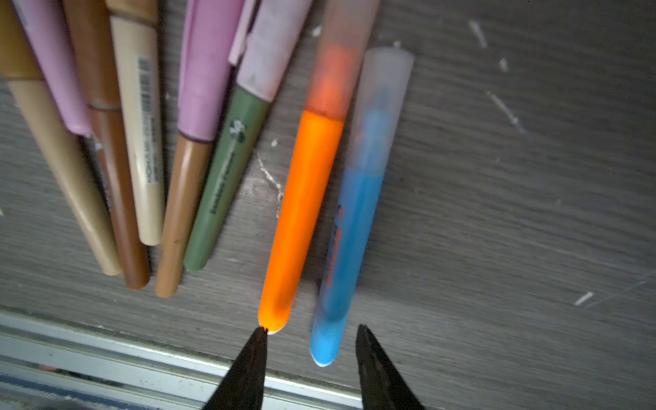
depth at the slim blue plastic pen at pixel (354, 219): 87 millimeters
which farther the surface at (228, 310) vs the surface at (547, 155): The surface at (228, 310)
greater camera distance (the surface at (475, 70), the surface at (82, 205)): The surface at (82, 205)
